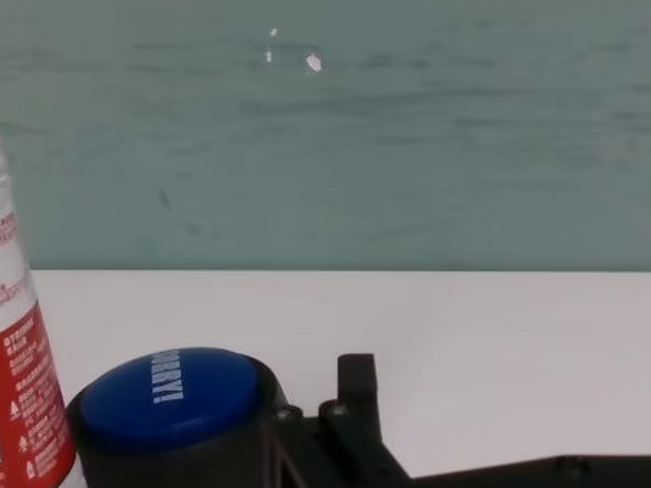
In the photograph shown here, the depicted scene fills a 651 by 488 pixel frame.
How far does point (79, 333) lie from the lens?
1.543 ft

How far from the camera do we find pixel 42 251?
0.579 metres

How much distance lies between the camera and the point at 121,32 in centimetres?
50.9

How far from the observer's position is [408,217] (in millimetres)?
498

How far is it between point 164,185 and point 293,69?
113 mm

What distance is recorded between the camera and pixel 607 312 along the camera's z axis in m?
0.426

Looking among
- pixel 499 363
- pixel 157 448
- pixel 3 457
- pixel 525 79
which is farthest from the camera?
pixel 525 79

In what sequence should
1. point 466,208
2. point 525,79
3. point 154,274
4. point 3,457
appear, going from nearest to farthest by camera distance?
point 3,457
point 525,79
point 466,208
point 154,274

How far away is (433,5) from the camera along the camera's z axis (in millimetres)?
454

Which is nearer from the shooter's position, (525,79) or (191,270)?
(525,79)

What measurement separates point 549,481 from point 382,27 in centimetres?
38.2

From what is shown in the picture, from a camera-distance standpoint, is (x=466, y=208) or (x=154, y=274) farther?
(x=154, y=274)

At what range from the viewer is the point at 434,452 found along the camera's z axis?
12.79 inches

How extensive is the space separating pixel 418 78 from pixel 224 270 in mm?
171

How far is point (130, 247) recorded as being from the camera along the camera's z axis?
0.558 metres

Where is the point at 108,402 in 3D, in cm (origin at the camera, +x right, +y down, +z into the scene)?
(-7.7, 5.6, 30.9)

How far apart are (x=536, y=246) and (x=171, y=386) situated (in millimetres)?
250

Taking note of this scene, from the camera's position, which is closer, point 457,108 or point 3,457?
point 3,457

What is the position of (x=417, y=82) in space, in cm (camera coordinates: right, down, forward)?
(5.0, -8.7, 47.0)

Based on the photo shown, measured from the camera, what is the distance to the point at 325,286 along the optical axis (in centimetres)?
49.7

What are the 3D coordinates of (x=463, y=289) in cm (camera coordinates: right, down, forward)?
(7.5, 2.5, 47.3)

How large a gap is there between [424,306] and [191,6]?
21.3 centimetres

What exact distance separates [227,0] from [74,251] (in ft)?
0.652
